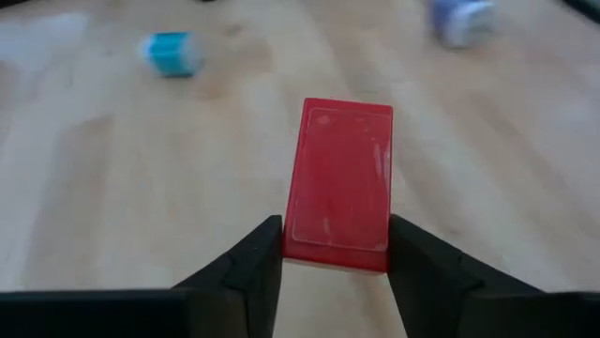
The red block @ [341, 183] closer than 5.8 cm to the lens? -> Nope
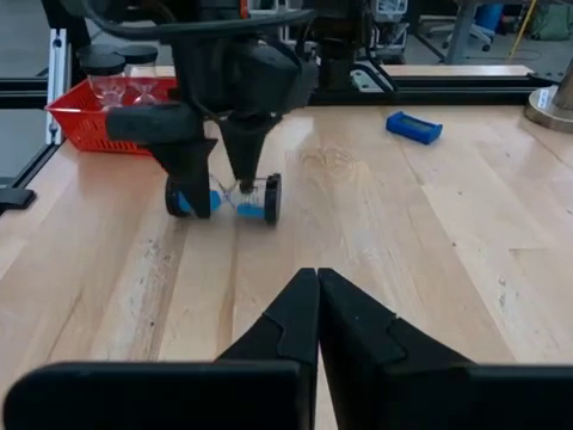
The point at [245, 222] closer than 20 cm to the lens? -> Nope
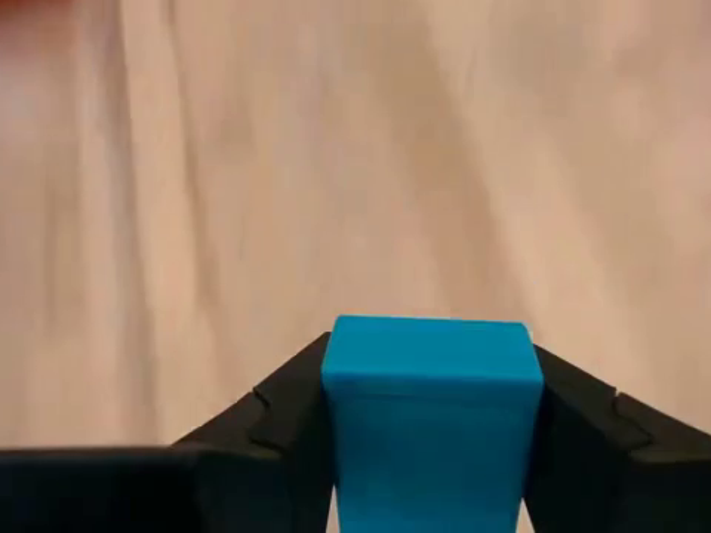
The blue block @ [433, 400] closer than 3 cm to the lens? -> Nope
